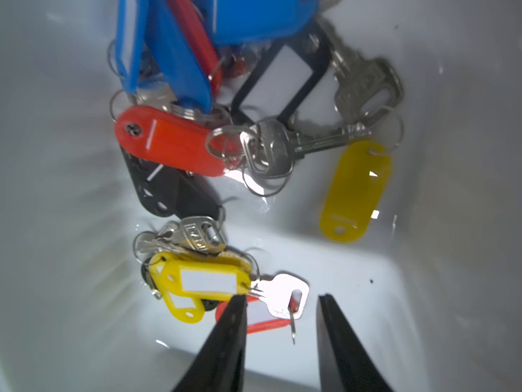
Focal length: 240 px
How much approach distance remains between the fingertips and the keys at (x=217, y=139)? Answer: about 3.3 cm
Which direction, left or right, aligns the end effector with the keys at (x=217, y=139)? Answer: left
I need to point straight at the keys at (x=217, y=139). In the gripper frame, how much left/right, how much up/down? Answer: left by 2.3 cm, up by 5.4 cm
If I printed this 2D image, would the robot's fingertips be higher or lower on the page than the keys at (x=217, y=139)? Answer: lower
